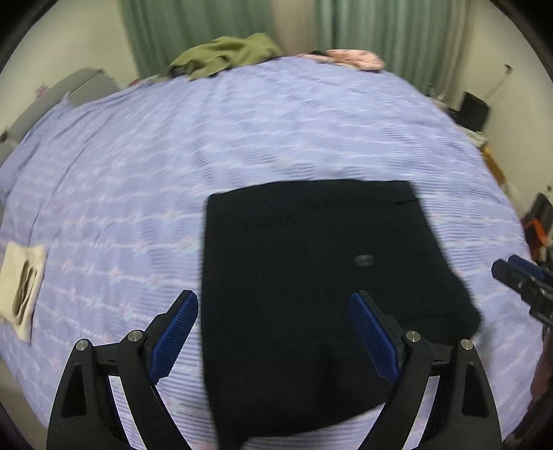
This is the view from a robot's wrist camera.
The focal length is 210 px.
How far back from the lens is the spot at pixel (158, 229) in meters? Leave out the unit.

0.287

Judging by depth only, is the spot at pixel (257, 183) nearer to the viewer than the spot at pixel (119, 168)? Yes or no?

yes

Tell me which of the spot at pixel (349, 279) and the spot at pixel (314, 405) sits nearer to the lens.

spot at pixel (314, 405)

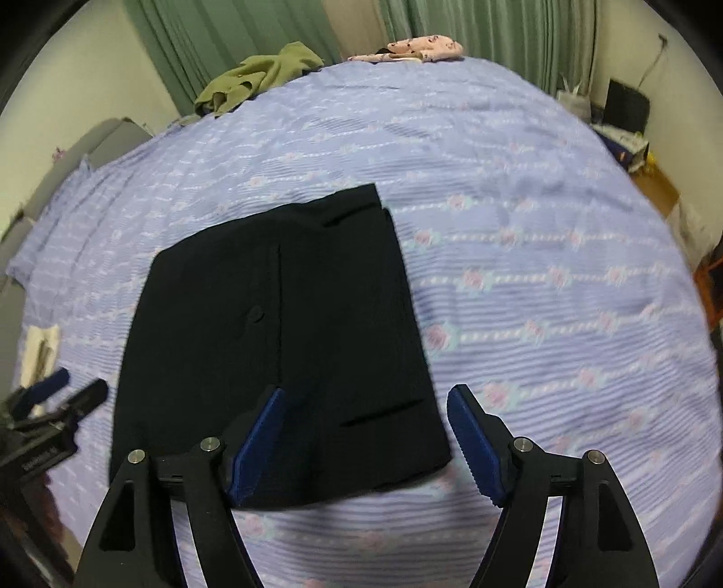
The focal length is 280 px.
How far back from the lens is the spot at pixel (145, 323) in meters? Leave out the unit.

0.267

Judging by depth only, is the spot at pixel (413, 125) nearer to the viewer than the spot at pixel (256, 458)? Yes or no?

no

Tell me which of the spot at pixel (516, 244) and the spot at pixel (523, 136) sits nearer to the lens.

spot at pixel (516, 244)

